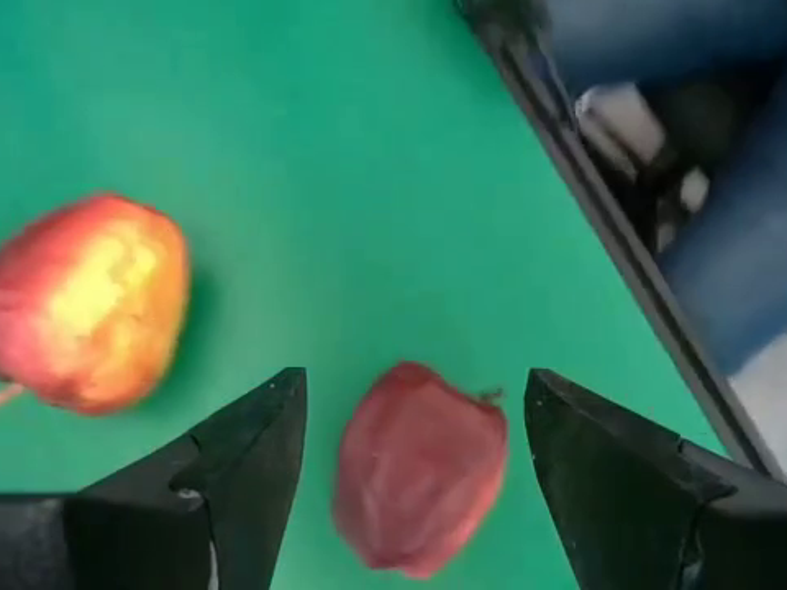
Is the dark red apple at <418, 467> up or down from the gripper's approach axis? Down.
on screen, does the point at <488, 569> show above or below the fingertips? Below.
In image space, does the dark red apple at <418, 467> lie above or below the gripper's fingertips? Below.
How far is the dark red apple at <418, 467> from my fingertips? 9.0 cm.
